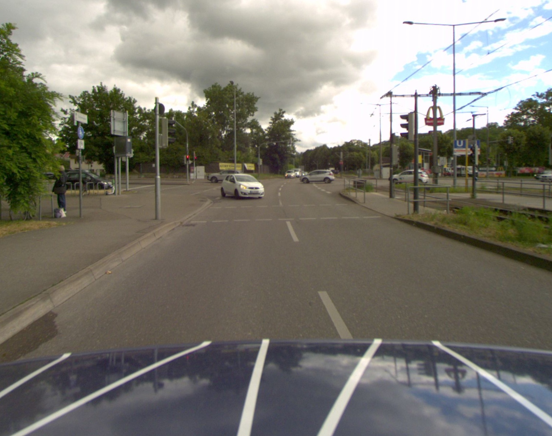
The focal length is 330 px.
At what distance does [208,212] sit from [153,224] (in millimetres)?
3702

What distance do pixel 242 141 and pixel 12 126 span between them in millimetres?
51909

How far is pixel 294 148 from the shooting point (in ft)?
215

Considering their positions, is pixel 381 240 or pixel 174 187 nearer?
pixel 381 240

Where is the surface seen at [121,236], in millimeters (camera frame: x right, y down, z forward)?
(-3749, 427, 8021)

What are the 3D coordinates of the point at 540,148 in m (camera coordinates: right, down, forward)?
(47.72, -12.77, 60.07)

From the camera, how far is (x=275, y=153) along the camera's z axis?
223 ft

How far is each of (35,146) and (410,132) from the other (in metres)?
11.0

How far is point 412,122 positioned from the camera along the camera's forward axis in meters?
10.4

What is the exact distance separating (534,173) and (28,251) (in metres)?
74.8

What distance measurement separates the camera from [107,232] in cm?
858

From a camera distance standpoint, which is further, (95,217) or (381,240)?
(95,217)

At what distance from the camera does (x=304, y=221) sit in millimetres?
11329

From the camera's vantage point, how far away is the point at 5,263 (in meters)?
5.62

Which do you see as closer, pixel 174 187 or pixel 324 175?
pixel 174 187

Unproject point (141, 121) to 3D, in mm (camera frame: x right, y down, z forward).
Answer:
(-21208, -15248, 49975)

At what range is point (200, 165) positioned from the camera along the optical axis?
157 ft

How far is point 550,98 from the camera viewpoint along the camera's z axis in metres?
59.5

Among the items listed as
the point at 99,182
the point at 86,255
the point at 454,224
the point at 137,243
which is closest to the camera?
the point at 86,255

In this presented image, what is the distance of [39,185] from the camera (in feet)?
29.1

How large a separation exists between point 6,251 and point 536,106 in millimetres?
79078

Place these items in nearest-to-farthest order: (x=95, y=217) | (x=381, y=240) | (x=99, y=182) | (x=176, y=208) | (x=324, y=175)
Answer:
1. (x=381, y=240)
2. (x=95, y=217)
3. (x=176, y=208)
4. (x=99, y=182)
5. (x=324, y=175)

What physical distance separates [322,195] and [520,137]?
53434 millimetres
